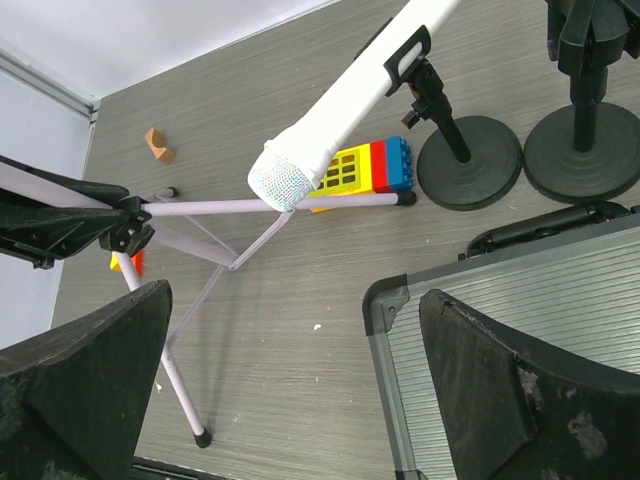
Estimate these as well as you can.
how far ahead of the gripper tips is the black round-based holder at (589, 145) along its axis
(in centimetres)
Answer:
25.1
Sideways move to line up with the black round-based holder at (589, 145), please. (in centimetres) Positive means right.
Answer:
27.9
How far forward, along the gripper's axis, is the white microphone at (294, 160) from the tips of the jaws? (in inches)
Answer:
5.9
